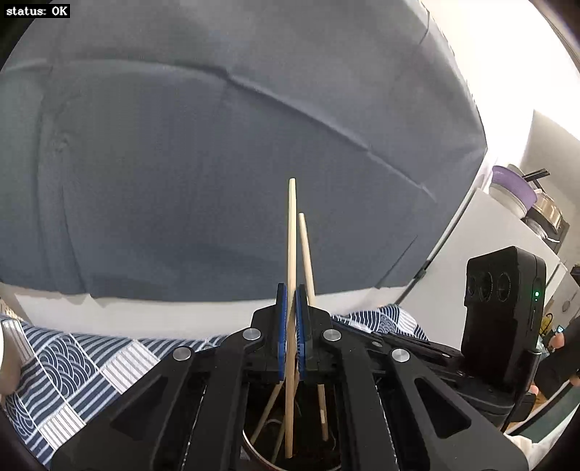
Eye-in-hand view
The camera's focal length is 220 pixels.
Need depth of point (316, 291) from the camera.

46.6 centimetres

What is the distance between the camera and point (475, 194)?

62.1 centimetres

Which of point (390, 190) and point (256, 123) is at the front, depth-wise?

point (256, 123)

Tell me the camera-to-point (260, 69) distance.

16.9 centimetres

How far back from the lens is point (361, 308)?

54.3 centimetres

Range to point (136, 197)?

19.0 centimetres

